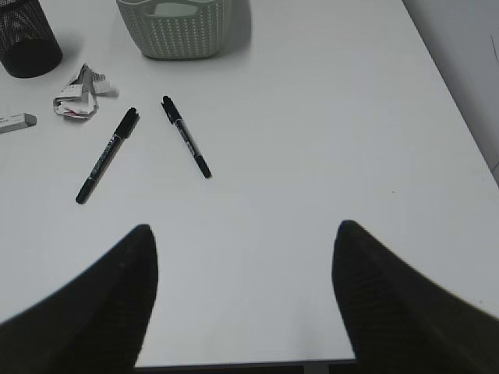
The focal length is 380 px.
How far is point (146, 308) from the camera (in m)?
0.109
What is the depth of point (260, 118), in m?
0.465
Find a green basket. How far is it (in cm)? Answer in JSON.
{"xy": [176, 26], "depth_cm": 48.1}
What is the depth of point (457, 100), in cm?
49.8
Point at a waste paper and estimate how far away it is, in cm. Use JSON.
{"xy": [78, 97], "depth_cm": 46.3}
